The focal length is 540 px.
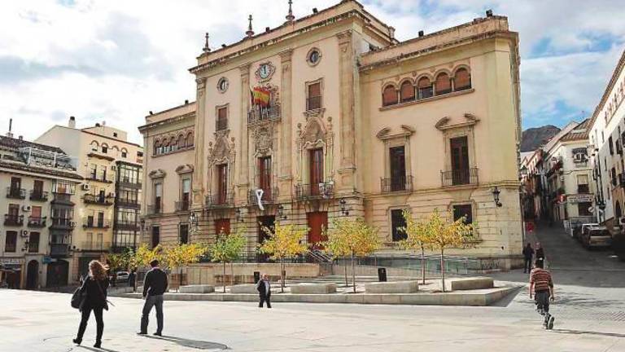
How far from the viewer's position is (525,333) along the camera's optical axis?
10.6m

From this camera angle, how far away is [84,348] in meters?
9.20

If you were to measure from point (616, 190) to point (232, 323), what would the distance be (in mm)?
39170

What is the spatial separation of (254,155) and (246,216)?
13.7 ft

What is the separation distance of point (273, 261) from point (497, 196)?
1398 cm

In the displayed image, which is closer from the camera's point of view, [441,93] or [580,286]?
[580,286]

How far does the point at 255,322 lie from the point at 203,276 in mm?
21462

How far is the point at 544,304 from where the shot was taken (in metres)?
11.5

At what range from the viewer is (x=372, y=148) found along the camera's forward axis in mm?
32438

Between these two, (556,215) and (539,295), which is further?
(556,215)

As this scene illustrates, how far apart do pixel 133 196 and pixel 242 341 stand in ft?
188

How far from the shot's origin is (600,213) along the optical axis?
169ft

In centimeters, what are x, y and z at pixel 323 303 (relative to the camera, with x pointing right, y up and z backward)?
(39, -456, -1931)

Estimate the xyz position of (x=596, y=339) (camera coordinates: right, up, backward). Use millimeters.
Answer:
(5174, -2968, -9820)

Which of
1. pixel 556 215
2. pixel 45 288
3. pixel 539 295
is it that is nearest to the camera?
pixel 539 295

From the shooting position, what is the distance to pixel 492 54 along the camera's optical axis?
28391 mm

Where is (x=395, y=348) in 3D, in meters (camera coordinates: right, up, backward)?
(1.38, -2.87, -9.02)

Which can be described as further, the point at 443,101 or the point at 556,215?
the point at 556,215

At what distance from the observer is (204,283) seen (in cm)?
3322

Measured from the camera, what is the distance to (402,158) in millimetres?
31375

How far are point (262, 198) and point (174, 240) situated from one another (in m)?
11.0

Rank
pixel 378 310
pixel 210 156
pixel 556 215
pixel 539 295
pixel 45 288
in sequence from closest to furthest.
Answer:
pixel 539 295, pixel 378 310, pixel 210 156, pixel 45 288, pixel 556 215

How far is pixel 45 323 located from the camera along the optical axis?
43.7 ft
